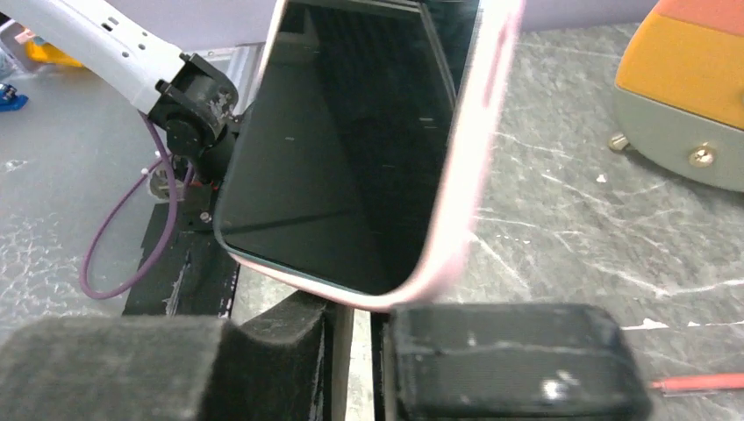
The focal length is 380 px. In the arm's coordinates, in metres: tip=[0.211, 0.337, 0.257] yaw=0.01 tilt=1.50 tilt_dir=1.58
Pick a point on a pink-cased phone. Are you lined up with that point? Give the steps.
Pink-cased phone: pixel (440, 267)
Going straight down, the gripper lands at: (364, 256)
Offset right in the image ≈ 0.023 m
Offset up in the image ≈ -0.040 m
Image right, in the arm's axes = (cos(yaw), sin(yaw)) = (cos(0.01), sin(0.01)) = (1.000, 0.010)
Image up, in the arm's axes = (-sin(yaw), cos(yaw)) = (-0.010, 1.000)
Move = offset right × image right + offset up × image up = 0.023 × (1.000, 0.010) + (-0.040) × (-0.010, 1.000) = (0.023, -0.040) m
New position = tip + move = (0.211, 0.337) + (0.023, -0.040) = (0.234, 0.297) m
Length of the move = √(0.023² + (-0.040)²) = 0.046 m
Lined up (within 0.02 m)? 0.046 ≥ 0.02, so no
